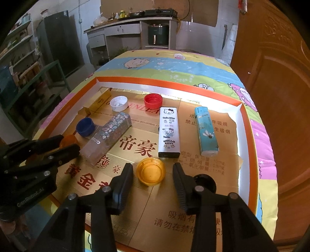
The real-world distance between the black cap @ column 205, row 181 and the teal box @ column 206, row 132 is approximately 65 mm.
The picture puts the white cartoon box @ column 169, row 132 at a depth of 147 mm.
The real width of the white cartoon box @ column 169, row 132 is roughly 25 mm.
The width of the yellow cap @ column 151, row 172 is 31 mm.
